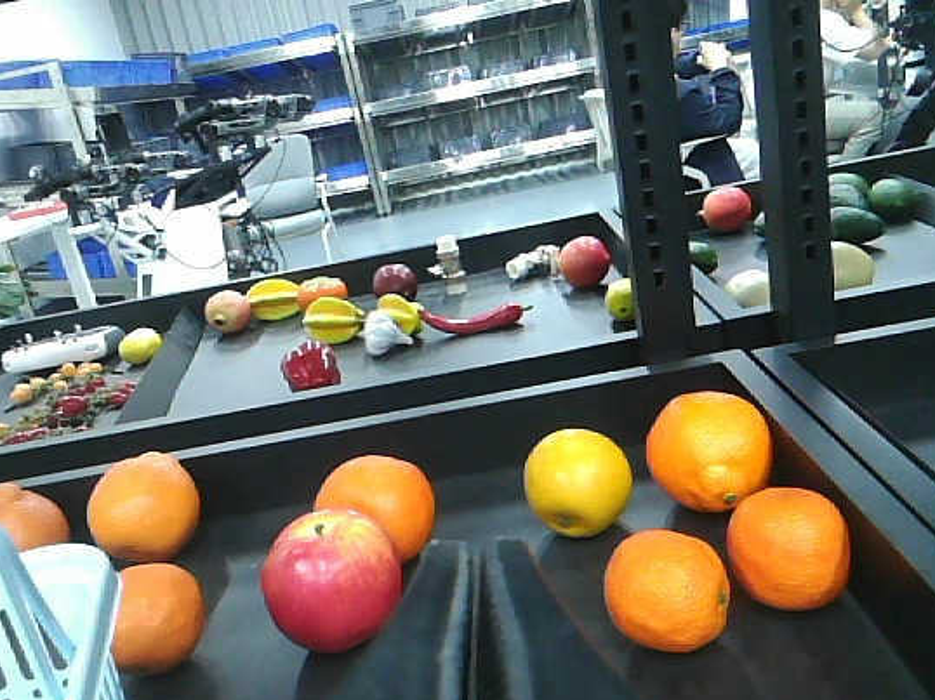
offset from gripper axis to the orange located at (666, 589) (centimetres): right 11.5, down 21.9
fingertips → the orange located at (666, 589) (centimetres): 41.6
